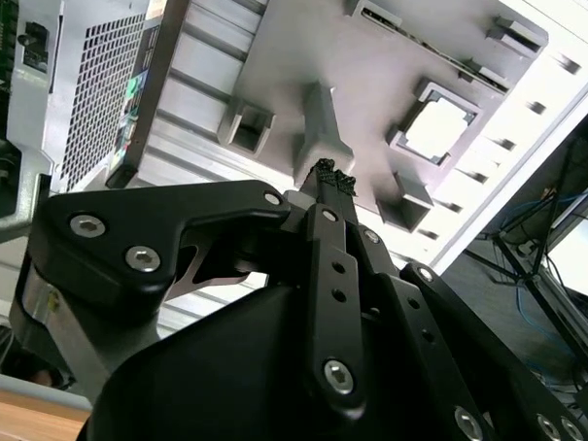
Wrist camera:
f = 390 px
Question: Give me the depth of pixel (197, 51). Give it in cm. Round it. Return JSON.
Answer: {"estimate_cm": 32}

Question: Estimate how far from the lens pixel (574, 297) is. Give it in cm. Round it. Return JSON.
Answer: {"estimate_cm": 154}

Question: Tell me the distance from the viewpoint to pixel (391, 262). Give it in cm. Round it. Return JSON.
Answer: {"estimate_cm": 12}

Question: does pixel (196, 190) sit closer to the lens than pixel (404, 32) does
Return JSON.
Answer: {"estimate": true}

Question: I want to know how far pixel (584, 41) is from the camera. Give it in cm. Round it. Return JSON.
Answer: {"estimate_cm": 31}

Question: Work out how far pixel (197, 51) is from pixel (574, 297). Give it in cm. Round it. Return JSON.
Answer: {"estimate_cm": 177}

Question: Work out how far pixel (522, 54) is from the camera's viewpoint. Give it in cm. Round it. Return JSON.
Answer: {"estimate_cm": 30}

